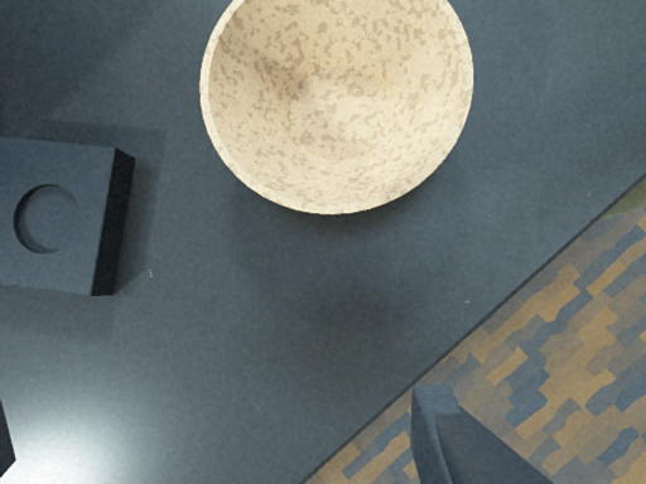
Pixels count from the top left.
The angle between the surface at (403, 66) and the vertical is 41°.
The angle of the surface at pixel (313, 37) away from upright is 41°.
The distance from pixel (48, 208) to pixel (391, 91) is 0.153 metres.
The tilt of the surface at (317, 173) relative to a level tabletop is 48°.
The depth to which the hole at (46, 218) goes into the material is 0.003 metres.
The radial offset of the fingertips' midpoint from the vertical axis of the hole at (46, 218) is 0.115 metres.
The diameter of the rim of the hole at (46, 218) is 0.029 metres.
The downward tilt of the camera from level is 82°.
